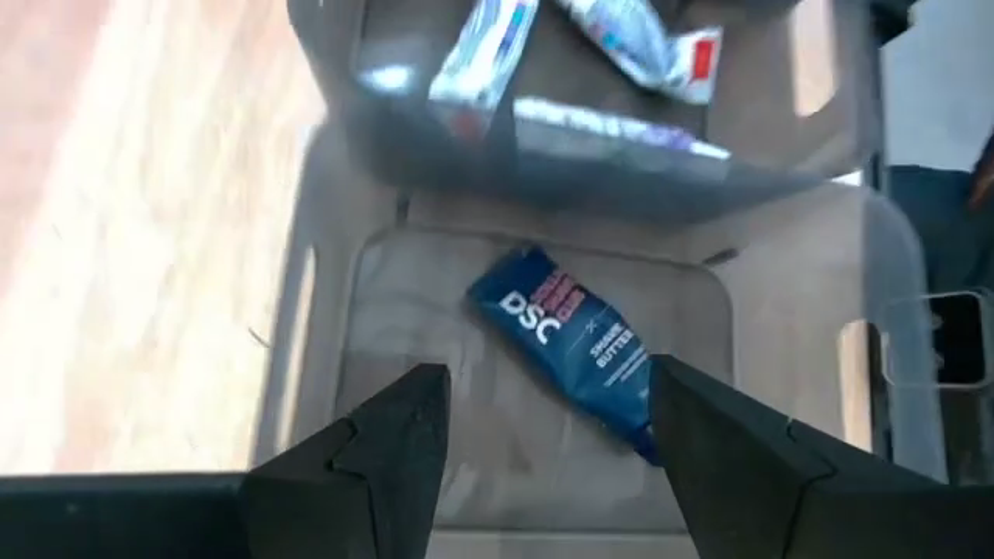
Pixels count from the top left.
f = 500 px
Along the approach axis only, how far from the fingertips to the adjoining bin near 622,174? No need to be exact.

I'd say 8 cm.

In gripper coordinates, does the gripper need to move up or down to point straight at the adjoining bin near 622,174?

Move up.

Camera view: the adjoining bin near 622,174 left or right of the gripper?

Should be right.

